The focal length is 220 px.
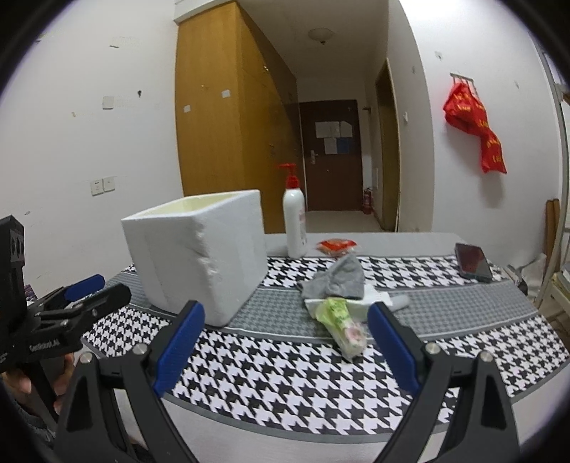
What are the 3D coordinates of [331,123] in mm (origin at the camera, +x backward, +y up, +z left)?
(-3379, 2103, -819)

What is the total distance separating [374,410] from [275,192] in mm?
2138

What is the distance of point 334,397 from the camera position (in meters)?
0.167

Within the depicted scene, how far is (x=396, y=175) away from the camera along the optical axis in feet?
8.043

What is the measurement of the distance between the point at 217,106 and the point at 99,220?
3.681 ft

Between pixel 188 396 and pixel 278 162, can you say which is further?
pixel 278 162

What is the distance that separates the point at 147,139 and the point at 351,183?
3322 millimetres

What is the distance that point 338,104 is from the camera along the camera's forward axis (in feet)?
10.566

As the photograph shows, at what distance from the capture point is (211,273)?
0.823 feet

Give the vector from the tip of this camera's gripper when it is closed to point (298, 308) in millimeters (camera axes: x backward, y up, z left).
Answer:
(-182, -61, -18)

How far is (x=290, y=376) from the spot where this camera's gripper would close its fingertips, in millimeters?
126

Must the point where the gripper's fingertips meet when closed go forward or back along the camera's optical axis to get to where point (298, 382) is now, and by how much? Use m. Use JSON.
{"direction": "forward", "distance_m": 0.061}

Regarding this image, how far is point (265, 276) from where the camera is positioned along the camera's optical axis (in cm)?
40.9

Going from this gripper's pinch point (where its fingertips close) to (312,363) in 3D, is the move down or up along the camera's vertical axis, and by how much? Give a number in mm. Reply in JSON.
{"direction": "down", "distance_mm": 97}

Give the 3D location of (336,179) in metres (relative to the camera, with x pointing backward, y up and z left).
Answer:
(-3.737, 1.125, -0.910)

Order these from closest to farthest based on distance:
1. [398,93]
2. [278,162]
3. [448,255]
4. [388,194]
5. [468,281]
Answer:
1. [468,281]
2. [448,255]
3. [398,93]
4. [278,162]
5. [388,194]

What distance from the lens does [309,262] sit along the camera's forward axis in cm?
45.1

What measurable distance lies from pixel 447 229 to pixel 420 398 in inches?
59.79

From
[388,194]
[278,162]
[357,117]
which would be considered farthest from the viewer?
[357,117]

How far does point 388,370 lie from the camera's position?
0.606 feet

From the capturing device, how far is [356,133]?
3.338 meters

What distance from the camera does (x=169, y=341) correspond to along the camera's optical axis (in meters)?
0.076

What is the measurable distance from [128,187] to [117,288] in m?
1.347

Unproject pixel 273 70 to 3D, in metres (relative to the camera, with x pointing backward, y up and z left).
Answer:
(-1.944, 1.988, 0.142)

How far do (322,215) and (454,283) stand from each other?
346.6cm

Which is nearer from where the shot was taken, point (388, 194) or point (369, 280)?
point (369, 280)

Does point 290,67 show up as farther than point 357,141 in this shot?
No
